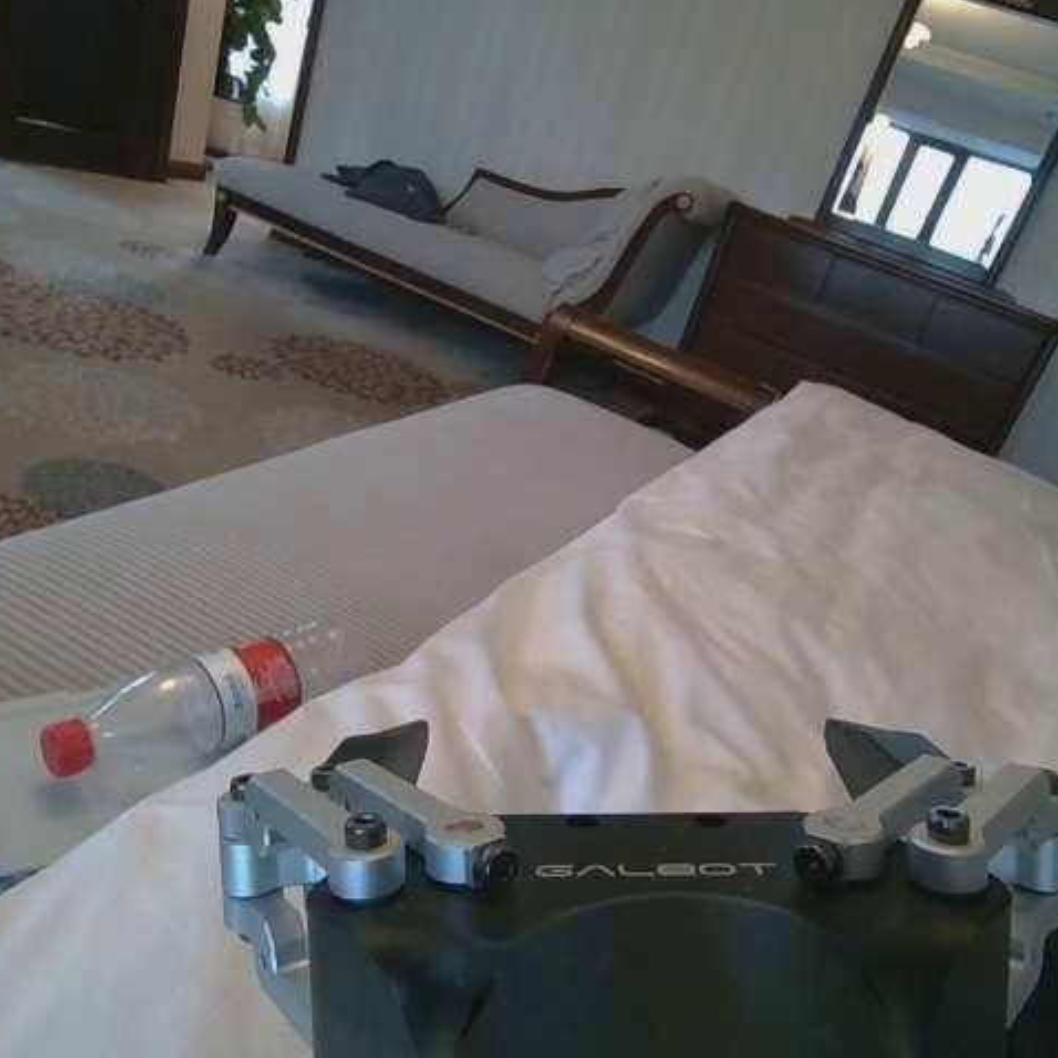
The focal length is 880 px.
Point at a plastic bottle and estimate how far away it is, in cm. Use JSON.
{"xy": [171, 720], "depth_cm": 54.3}
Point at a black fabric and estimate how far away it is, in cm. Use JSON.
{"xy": [388, 184], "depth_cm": 337.5}
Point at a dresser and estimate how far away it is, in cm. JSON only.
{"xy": [802, 304], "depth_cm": 286.2}
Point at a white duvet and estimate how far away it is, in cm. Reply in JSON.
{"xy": [846, 565], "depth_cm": 79.7}
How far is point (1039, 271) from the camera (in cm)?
296.2
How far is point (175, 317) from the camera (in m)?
2.58
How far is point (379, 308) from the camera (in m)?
3.39
